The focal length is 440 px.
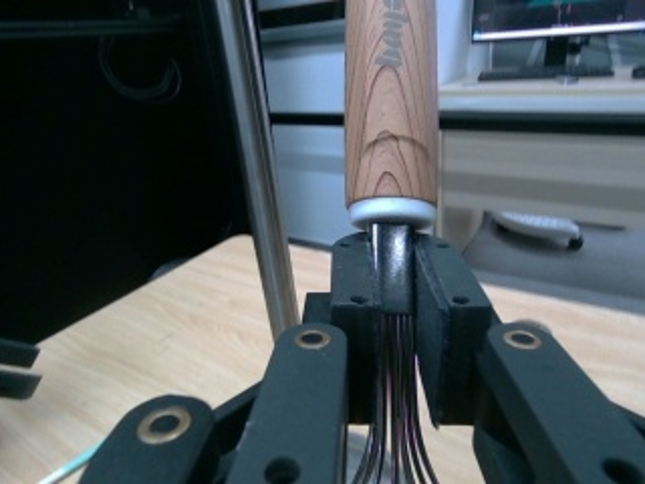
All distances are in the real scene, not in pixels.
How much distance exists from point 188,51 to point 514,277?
152.0 centimetres

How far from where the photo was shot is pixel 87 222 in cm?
159.0

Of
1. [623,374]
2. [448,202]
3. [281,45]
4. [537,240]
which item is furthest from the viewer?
[537,240]

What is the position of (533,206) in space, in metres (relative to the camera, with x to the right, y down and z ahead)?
(0.714, -0.119, 1.435)

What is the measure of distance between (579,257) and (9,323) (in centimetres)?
209.7

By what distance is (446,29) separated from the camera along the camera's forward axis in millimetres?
1487

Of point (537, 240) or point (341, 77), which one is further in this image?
point (537, 240)

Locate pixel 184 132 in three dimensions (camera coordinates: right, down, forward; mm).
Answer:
(-552, -443, 1802)

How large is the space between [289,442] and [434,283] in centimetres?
4.6

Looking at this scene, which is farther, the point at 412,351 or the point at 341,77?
the point at 341,77

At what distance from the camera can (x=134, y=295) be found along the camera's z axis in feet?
2.25

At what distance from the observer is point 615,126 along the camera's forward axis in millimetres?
938

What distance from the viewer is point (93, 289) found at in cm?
166.7

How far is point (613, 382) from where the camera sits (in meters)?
0.41

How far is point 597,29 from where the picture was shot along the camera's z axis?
4.672 ft

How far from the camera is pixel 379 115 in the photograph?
111mm

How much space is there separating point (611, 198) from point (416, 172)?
4.776ft
